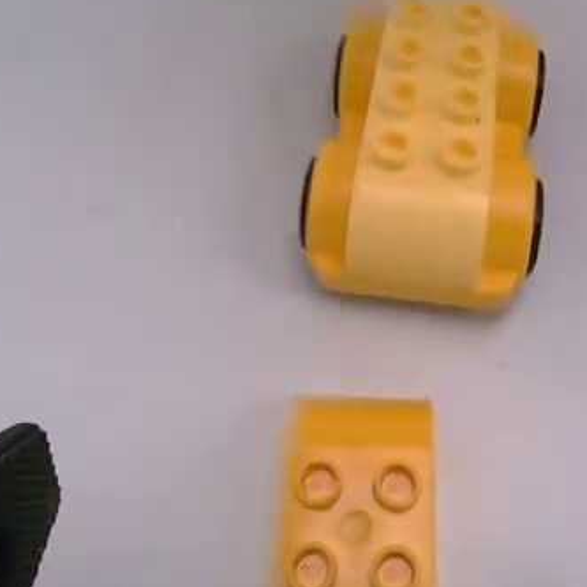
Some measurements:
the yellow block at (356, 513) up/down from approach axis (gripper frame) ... 0.040 m down.
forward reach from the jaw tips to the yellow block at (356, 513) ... 0.025 m.
